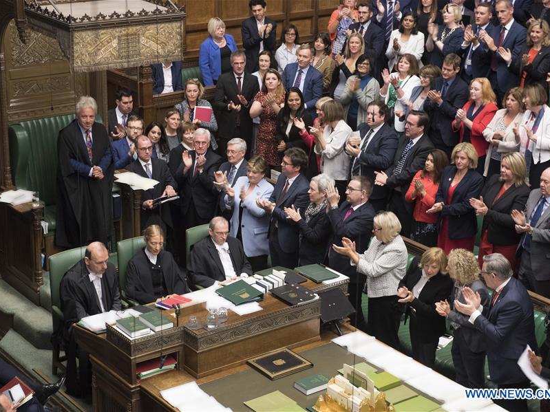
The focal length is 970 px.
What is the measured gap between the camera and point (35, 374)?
22.4 ft

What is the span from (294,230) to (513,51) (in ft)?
9.37

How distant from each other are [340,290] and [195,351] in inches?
48.5

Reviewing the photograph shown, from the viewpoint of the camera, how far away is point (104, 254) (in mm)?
6545

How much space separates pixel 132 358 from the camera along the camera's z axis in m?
5.48

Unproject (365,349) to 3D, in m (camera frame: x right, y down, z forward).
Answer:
(0.56, 0.89, 6.07)

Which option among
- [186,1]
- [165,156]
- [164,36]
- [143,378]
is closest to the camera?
[143,378]

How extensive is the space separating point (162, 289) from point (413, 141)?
7.97ft

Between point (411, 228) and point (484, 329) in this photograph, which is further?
point (411, 228)

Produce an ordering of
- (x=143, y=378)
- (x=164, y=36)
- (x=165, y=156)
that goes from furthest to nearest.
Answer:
(x=165, y=156), (x=164, y=36), (x=143, y=378)

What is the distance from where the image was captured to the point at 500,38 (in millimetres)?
8806

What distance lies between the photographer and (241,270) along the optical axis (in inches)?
279

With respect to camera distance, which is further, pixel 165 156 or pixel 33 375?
pixel 165 156

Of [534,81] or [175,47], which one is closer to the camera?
[175,47]

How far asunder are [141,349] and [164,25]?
237 centimetres

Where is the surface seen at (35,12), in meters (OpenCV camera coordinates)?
(-1.69, -1.37, 6.86)

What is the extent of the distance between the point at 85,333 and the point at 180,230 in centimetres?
240

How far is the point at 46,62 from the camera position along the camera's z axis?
8.16 m

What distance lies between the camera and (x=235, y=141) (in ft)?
25.7

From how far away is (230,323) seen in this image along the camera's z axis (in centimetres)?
574

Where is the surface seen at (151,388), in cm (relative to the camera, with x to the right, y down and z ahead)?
(-70, 104, 551)

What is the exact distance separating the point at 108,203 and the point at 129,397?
258 centimetres

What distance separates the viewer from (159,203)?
308 inches
